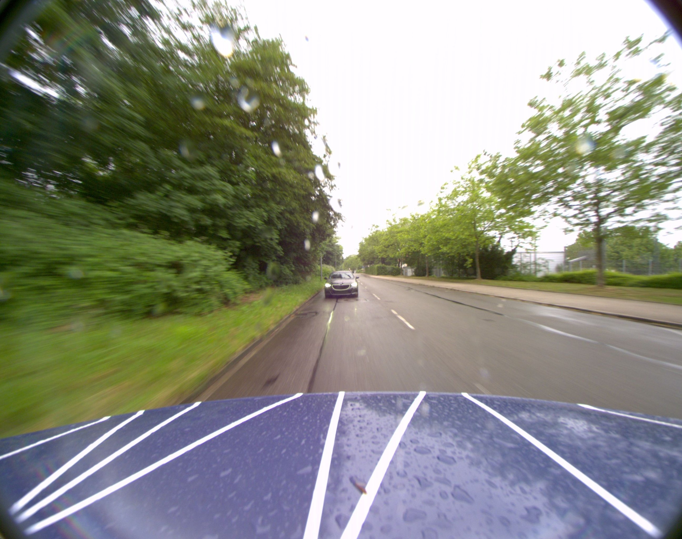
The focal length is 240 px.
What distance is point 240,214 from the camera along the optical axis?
9799 millimetres

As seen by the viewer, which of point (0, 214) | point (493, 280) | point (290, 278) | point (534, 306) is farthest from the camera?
point (493, 280)

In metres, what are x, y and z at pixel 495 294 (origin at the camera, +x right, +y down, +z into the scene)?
(9.48, 1.37, 14.81)

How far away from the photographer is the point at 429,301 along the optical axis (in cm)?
1215

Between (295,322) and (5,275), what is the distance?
589cm

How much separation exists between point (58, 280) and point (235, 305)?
4107mm

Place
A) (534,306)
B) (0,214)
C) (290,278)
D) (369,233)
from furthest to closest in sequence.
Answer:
(369,233) > (290,278) > (534,306) > (0,214)

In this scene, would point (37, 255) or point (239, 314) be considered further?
point (239, 314)

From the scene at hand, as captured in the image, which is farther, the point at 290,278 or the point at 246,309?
the point at 290,278

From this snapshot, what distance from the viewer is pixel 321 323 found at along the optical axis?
7561 millimetres

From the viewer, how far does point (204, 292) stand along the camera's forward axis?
631 centimetres

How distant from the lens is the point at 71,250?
4.83m

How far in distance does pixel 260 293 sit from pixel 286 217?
163 inches

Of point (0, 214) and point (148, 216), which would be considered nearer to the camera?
point (0, 214)

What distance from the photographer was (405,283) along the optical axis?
93.3 ft

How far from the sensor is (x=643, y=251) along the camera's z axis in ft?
114

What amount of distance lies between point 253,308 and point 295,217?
636cm

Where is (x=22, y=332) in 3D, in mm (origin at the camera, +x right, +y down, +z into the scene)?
(-5317, 995, 3983)

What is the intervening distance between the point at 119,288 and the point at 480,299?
14.4m

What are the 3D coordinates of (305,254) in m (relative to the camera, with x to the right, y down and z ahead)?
(-3.15, -1.52, 20.62)

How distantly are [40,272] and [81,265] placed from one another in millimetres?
654

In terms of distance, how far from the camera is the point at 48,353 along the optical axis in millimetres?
3564

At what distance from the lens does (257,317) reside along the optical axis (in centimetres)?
693
